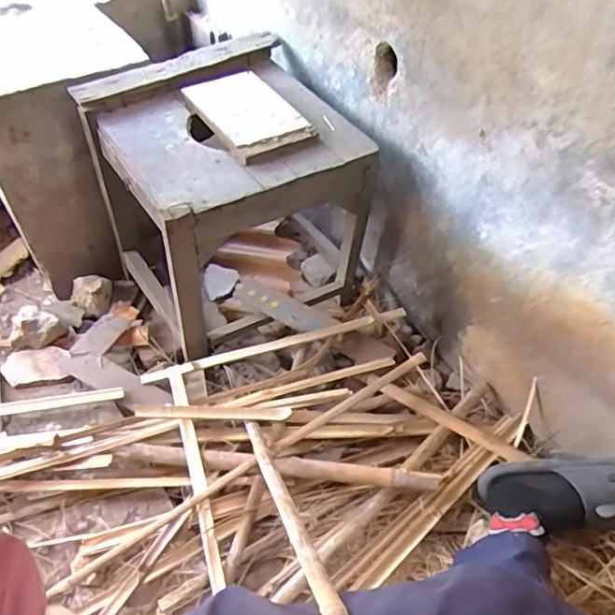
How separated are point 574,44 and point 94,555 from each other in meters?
1.037

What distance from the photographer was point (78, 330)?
4.125 ft

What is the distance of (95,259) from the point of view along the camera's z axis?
4.356 feet

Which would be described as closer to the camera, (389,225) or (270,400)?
(270,400)

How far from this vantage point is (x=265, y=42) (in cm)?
123.2

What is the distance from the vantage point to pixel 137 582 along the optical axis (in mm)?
878

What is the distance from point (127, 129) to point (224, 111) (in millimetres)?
190

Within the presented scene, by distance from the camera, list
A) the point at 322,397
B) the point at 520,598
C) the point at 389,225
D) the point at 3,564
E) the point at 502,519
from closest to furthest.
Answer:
1. the point at 3,564
2. the point at 520,598
3. the point at 502,519
4. the point at 322,397
5. the point at 389,225

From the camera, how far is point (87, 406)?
1.092 m

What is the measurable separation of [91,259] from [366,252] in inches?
25.97

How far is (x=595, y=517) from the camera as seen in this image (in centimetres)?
88.5

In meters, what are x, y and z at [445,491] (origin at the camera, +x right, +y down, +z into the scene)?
(0.252, 0.337, 0.993)

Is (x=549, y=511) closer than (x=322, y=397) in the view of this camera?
Yes

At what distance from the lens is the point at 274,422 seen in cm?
104.4

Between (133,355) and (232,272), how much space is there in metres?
0.328

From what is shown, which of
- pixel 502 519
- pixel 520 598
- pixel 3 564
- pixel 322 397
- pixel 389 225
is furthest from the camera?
pixel 389 225

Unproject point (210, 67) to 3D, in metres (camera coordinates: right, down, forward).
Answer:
(-0.196, -0.481, 1.127)

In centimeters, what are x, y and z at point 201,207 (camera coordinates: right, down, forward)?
(-17.3, -16.3, 90.7)

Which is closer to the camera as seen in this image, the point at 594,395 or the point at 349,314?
the point at 594,395

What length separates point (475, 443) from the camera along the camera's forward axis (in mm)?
1060

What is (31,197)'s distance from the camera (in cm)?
117.4

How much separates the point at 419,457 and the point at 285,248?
63.5 cm

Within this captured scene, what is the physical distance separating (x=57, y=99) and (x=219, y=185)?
1.228ft
